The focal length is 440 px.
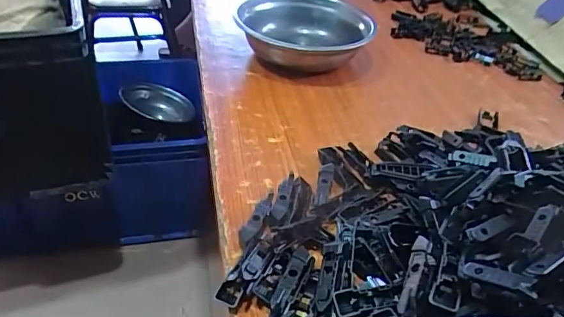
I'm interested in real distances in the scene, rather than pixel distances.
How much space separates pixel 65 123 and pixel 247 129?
38.5 centimetres

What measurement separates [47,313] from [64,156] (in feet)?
1.370

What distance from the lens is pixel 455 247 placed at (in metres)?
0.355

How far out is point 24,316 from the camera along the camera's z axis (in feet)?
3.107

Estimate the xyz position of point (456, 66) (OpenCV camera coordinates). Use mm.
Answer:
(272, -143, 701)

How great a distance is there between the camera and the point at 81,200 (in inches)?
40.03

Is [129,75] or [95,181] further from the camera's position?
[129,75]

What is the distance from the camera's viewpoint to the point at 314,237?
0.384 meters

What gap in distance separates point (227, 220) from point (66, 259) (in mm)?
786

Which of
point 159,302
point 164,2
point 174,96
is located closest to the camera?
point 159,302

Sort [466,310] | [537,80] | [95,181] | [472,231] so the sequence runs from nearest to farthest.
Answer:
[466,310] < [472,231] < [537,80] < [95,181]

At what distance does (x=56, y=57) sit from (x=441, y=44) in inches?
23.48

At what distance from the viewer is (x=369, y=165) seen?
475 mm

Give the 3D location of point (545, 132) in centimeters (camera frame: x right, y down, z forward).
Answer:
(34.6, -3.4, 58.9)

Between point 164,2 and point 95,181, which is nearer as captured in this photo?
point 95,181

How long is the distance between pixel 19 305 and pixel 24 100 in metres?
0.526

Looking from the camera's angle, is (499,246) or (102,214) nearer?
(499,246)

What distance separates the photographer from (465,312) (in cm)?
29.9

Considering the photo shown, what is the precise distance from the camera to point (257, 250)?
35.5 cm

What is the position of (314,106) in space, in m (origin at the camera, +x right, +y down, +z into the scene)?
(0.042, -0.066, 0.570)

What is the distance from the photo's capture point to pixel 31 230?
1.005m

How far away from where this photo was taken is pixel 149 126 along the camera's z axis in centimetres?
110.8

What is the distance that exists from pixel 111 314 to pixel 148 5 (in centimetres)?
96.2
